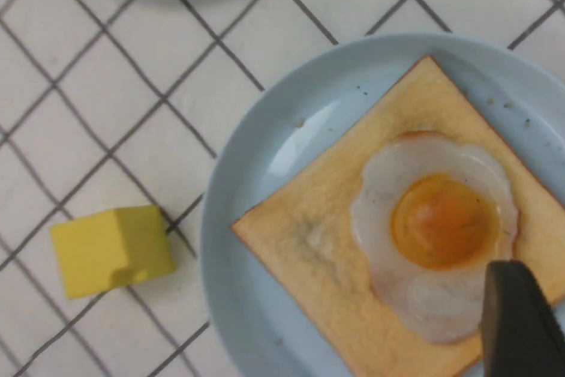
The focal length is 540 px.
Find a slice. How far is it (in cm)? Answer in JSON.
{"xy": [292, 229], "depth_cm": 24.0}
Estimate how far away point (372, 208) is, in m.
0.229
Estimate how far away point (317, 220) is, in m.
0.237
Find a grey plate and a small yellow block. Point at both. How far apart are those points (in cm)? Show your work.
Grey plate: pixel (333, 87), depth ≈ 24.8 cm
Small yellow block: pixel (111, 244), depth ≈ 23.8 cm
Difference in the image plane ≈ 11.9 cm
Depth difference = 24.8 - 23.8 = 1.0 cm
Total distance = sqrt(difference in the image plane^2 + depth difference^2) = sqrt(11.9^2 + 1.0^2) = 11.9 cm
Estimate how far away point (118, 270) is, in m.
0.239
